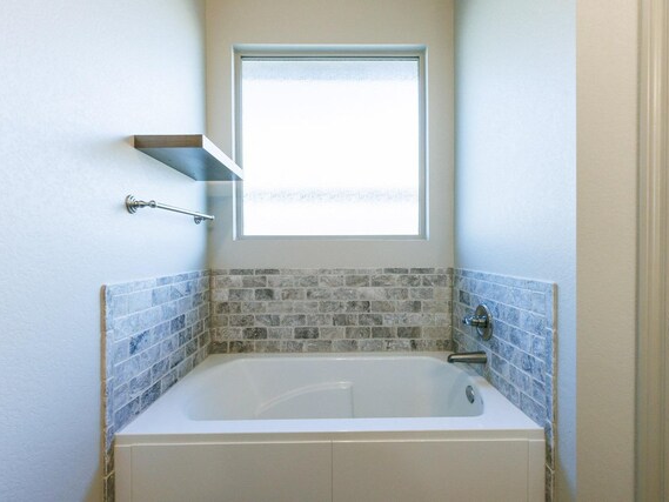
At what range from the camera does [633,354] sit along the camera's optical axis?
0.98 metres

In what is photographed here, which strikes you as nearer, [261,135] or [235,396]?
[235,396]

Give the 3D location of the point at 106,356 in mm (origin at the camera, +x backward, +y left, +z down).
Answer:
(-1028, 679, 315)

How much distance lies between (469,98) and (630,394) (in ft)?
4.53

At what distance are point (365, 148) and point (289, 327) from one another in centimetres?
113

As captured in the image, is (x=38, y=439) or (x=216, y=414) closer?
(x=38, y=439)

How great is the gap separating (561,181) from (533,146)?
199 millimetres

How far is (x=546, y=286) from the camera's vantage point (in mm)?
1074

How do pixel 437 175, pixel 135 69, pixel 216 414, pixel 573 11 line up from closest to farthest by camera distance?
1. pixel 573 11
2. pixel 135 69
3. pixel 216 414
4. pixel 437 175

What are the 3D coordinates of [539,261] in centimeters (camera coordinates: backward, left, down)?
(-112, -67, 3)

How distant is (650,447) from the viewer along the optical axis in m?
0.96

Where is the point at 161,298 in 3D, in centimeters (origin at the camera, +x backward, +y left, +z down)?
(-137, 68, 19)

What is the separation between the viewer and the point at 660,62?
953mm

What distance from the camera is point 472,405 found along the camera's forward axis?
148 cm

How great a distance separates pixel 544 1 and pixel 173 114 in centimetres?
143

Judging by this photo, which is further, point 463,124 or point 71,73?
point 463,124

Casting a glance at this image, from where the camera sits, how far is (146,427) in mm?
1114

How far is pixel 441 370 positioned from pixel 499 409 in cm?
55

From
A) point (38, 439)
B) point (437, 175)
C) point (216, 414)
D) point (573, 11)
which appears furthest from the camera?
point (437, 175)

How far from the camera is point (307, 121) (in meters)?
2.05

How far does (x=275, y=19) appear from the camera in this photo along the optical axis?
1913 millimetres

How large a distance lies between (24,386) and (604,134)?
62.3 inches

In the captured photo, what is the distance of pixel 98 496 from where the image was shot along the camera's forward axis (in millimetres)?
1006
